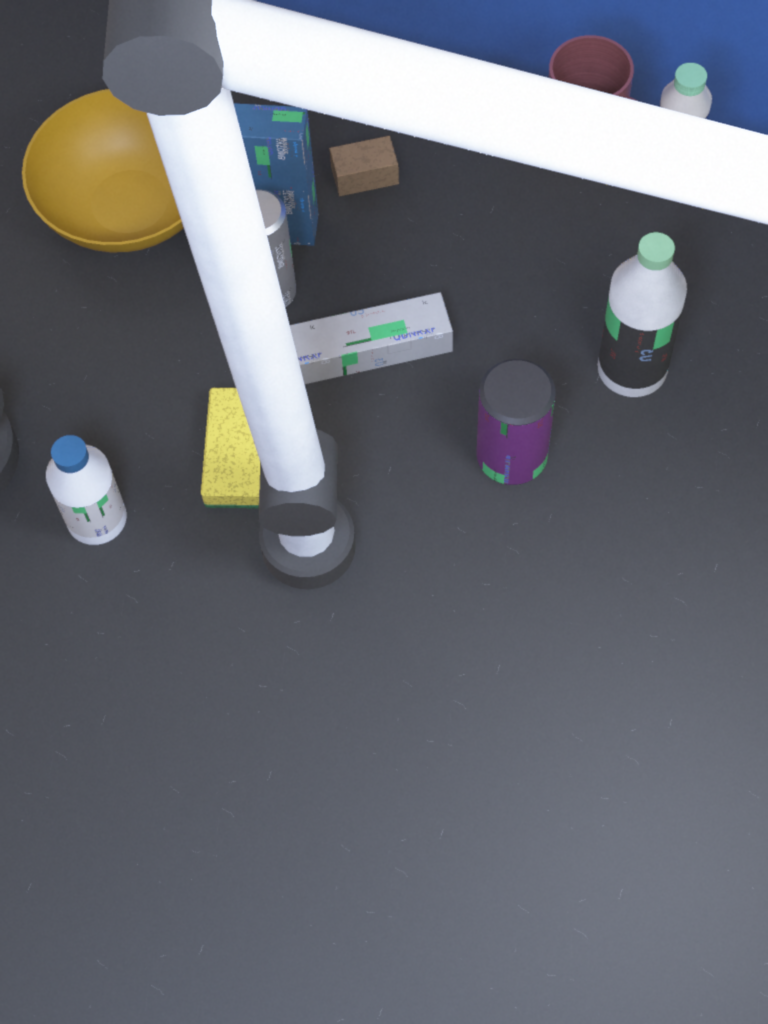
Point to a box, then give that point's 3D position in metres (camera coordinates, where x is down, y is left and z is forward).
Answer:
[372,338], at (-0.163, 0.011, 1.581)

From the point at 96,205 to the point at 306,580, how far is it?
18.84 inches

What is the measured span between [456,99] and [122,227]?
32.09 inches

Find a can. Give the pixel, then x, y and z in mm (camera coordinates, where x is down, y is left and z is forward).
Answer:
[514, 421], at (-78, -112, 1443)

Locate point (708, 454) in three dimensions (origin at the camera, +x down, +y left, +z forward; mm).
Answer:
(-53, -300, 1559)

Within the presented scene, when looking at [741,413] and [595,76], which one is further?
[595,76]

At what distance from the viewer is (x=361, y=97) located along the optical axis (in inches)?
36.39

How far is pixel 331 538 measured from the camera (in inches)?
58.58

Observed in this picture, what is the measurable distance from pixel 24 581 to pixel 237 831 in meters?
0.307

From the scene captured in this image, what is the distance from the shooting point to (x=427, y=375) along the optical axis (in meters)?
1.605

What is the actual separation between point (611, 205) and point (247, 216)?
717mm

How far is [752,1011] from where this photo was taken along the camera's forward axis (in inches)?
52.76

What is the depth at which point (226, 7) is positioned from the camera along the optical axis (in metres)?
0.905

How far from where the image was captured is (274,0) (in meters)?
2.000

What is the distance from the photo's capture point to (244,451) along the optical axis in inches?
60.75

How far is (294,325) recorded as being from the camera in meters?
1.589

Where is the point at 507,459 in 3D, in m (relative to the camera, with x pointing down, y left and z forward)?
(-0.047, -0.110, 1.503)

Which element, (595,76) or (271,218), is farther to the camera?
(595,76)

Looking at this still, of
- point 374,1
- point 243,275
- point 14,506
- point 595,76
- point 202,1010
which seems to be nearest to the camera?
point 243,275
